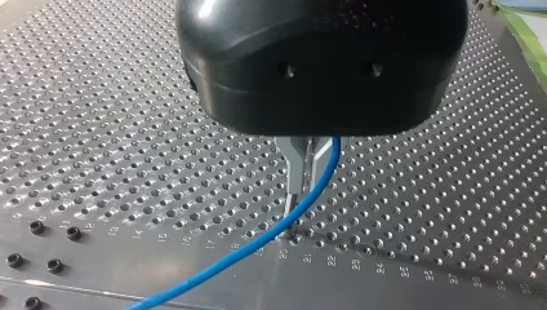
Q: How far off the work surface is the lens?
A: 27.5 centimetres
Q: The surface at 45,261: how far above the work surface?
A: 0.0 centimetres
